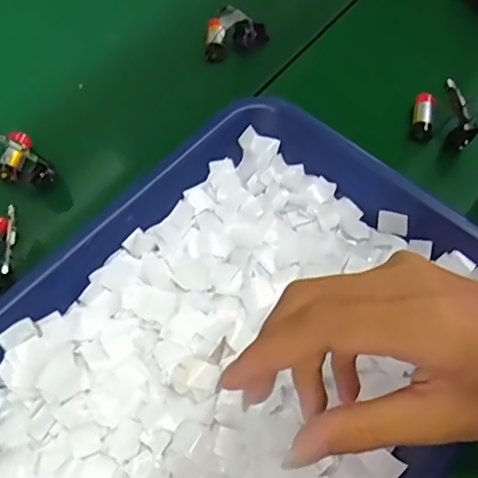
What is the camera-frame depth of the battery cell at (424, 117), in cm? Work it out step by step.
Edges: (425, 92), (420, 142)
True size across the view ≈ 3.9 cm
Size in the image = √((425 − 420)² + (142 − 92)²) = 50 px
Focal length ≈ 540 px
Distance = focal length × true size / size in the image = 540 × 3.9 / 50 = 42.1 cm
